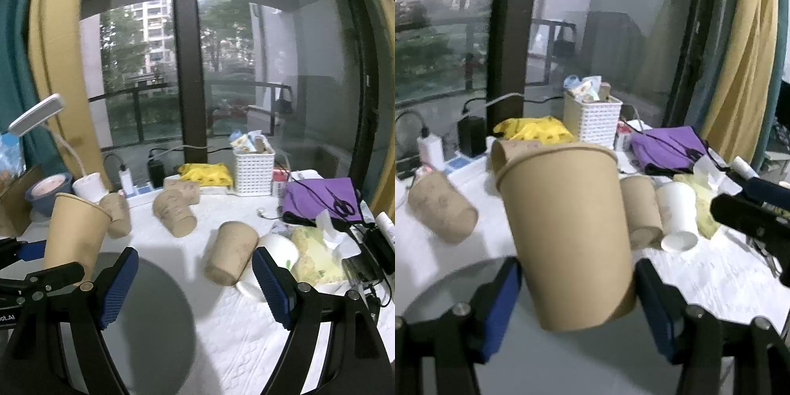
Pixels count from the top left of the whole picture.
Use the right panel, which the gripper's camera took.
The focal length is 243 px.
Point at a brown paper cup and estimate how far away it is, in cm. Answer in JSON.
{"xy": [566, 232], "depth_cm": 9.8}
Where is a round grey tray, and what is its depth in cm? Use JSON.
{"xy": [538, 382], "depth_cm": 17.4}
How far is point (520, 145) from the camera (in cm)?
38.9
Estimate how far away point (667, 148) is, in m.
0.529
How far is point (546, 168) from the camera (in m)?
0.102
